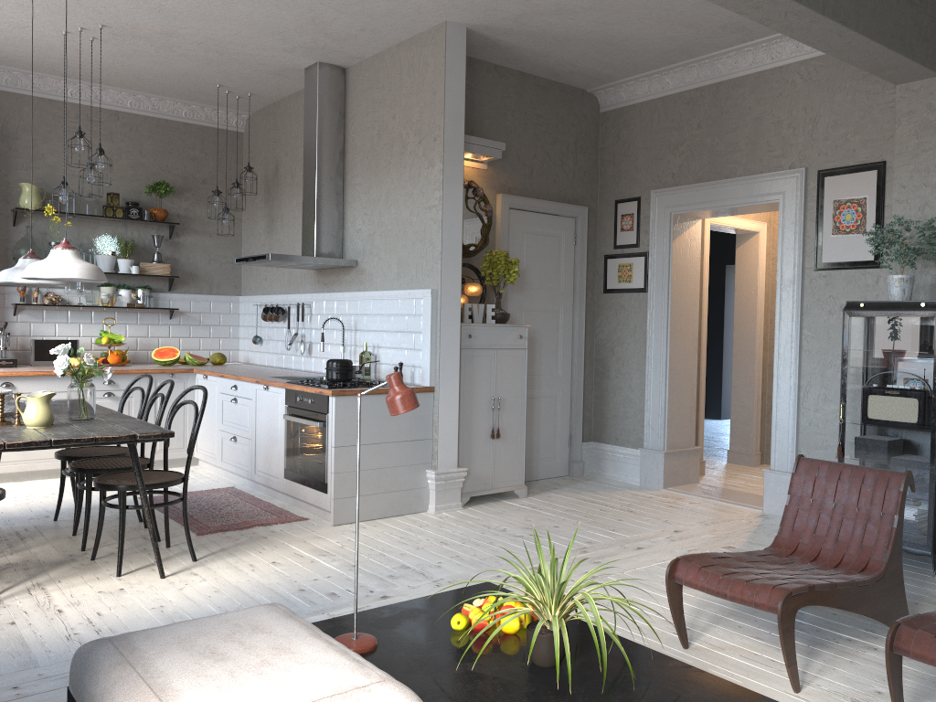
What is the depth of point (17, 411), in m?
3.995
